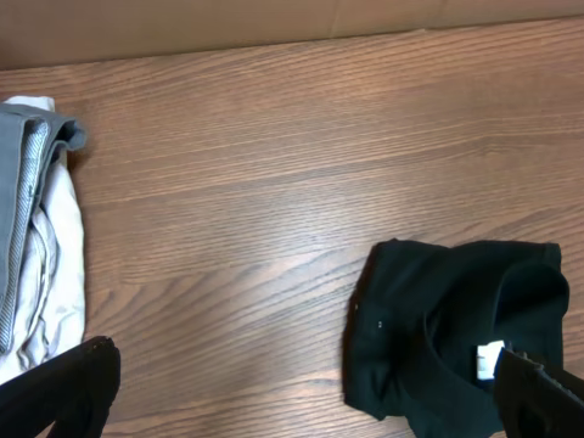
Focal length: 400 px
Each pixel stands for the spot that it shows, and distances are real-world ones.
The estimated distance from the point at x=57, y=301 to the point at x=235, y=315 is 0.16 m.
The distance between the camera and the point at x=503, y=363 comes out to 0.09 m.
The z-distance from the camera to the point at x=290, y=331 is 0.41 m.
